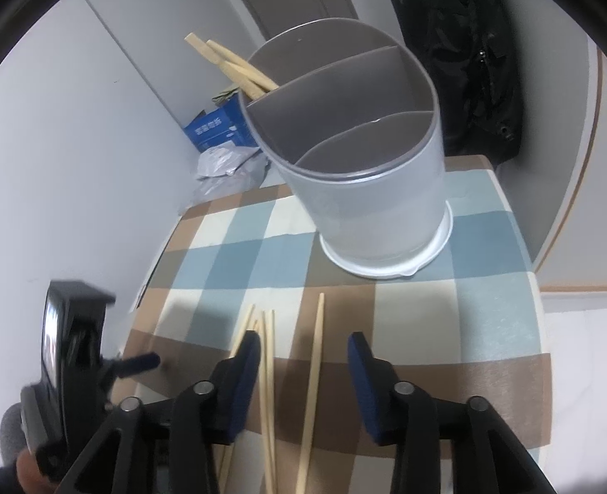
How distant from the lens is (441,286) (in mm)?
168

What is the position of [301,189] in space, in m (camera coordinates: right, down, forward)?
(-0.001, -0.032, 0.139)

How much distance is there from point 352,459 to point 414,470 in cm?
11.2

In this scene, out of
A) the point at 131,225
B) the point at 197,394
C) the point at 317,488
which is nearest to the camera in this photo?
the point at 197,394

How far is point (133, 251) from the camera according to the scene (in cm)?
93.4

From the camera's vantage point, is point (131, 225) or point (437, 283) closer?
point (437, 283)

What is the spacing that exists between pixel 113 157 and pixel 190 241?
0.898 metres

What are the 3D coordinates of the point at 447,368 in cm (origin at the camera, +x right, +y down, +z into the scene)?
(9.2, 7.5, 13.2)

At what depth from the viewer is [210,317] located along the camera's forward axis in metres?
0.240

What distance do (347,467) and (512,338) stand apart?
138mm

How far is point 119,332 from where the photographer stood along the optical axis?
813 mm

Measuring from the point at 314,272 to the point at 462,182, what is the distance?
6.82 inches

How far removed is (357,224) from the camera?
14.6 centimetres

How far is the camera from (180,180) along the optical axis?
1.162 m

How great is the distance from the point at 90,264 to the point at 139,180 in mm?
426

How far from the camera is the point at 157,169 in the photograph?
103.6 centimetres

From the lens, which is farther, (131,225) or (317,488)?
(131,225)

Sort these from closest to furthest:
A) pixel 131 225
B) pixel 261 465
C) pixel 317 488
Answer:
1. pixel 317 488
2. pixel 261 465
3. pixel 131 225

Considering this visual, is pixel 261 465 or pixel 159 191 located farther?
pixel 159 191

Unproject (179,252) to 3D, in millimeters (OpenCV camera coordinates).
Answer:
(-177, 4, 336)

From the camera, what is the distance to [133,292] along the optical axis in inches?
36.00

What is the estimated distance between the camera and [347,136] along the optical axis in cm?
13.1

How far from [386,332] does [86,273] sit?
105.5cm
